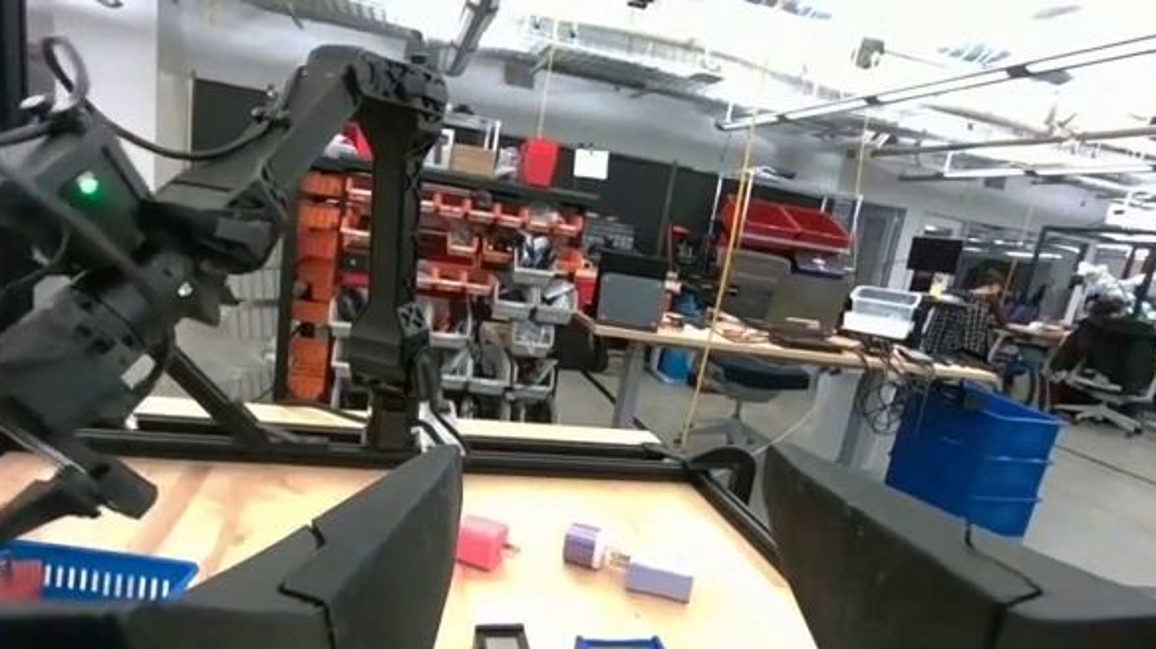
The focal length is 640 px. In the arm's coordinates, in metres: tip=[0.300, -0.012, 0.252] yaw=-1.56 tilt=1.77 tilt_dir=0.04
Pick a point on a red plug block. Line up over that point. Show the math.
Red plug block: at (481, 534)
Spot straight below the gripper: below the picture
Gap right in the picture ~ -0.046 m
Gap up in the picture ~ 0.396 m
Picture right, in the arm's axes = (cos(yaw), sin(yaw)) = (cos(-1.56), sin(-1.56)) = (0.011, -1.000)
Picture up, in the arm's axes = (-sin(yaw), cos(yaw)) = (1.000, 0.011)
Move = gap right * picture right + gap up * picture up = -0.046 * (0.011, -1.000) + 0.396 * (1.000, 0.011) = (0.395, 0.050) m
New position = tip + move = (0.300, -0.012) + (0.395, 0.050) = (0.695, 0.038) m
Length of the move = sqrt(0.395**2 + 0.050**2) = 0.398 m
Lined up before the move (within 0.02 m)? 0.398 >= 0.02, so no
